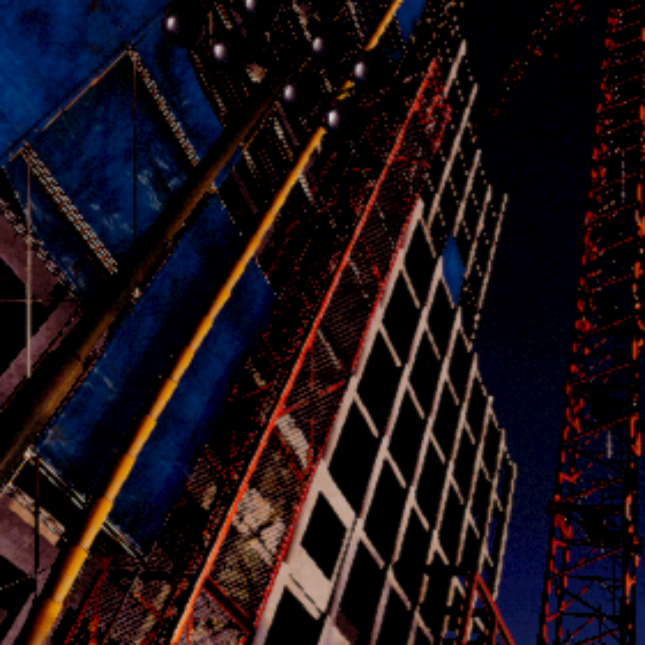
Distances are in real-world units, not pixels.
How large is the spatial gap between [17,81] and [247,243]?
273 inches

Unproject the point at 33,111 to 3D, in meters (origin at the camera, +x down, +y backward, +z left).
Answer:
(-4.01, -15.00, 5.27)

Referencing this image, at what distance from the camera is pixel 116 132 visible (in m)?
17.5

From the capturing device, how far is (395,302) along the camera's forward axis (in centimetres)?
3773

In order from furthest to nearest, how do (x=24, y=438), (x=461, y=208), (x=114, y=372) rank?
(x=461, y=208), (x=114, y=372), (x=24, y=438)

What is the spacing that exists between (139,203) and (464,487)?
30.8 meters

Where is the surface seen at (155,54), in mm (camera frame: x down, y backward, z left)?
(-6333, -18093, 3751)

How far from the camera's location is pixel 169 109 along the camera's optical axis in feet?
60.1

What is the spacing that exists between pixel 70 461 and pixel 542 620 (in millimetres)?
13948

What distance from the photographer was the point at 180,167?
19.2 metres

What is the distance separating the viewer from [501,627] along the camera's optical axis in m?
34.3

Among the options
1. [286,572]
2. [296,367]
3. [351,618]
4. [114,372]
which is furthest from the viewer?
[351,618]

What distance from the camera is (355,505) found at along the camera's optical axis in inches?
1201

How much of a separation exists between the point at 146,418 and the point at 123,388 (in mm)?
835

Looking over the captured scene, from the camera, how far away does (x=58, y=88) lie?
50.9 ft

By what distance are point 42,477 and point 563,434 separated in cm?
1689

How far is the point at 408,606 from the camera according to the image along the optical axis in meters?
34.9

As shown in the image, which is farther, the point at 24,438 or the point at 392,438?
the point at 392,438

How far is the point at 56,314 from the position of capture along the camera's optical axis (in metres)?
17.6

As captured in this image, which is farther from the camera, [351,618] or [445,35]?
[445,35]

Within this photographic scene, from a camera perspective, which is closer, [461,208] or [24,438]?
[24,438]

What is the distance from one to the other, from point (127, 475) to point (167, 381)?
2.11 m

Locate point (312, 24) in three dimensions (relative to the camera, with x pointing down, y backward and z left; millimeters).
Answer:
(-13082, -32384, 257)
